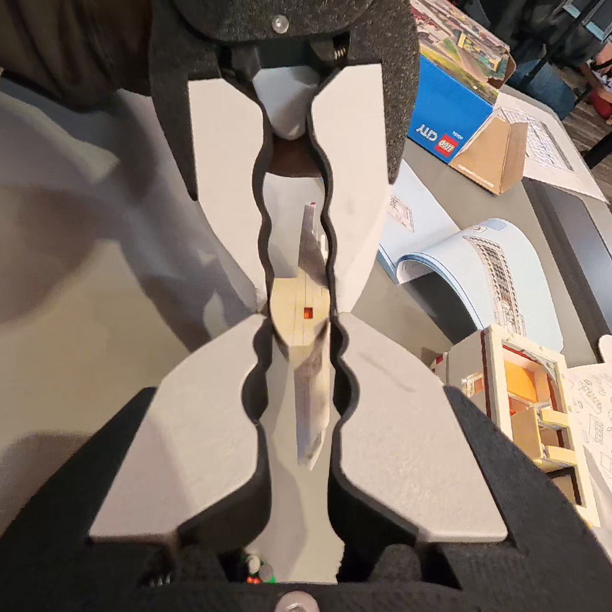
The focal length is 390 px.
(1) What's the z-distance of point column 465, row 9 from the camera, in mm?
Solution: 2131 millimetres, roughly.
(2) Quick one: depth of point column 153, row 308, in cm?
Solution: Approximately 25 centimetres.
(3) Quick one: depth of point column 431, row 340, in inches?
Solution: Its depth is about 13 inches.
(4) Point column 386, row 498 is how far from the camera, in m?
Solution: The camera is 0.07 metres from point column 386, row 498.
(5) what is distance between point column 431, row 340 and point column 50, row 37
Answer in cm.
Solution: That's roughly 33 centimetres.
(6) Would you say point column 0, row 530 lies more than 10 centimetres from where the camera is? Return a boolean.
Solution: True
